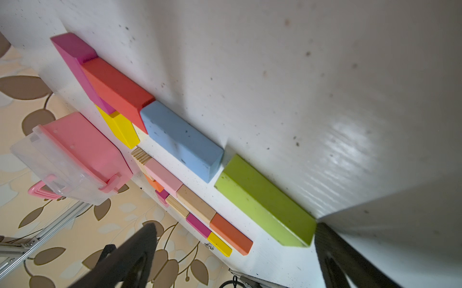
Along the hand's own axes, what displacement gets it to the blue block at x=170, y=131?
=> Left by 4.1 cm / up by 4.8 cm / forward by 3.1 cm.
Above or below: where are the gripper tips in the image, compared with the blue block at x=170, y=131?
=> Below.
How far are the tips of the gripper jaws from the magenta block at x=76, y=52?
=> 15.7 cm.
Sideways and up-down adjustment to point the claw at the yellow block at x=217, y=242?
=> Left by 3.7 cm / down by 24.1 cm.
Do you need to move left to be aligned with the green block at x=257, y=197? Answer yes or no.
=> No.
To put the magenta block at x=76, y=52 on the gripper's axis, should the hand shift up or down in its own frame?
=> Up.
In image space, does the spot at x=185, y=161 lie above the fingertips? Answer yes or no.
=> Yes.
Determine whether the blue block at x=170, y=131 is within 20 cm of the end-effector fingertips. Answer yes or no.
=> Yes.
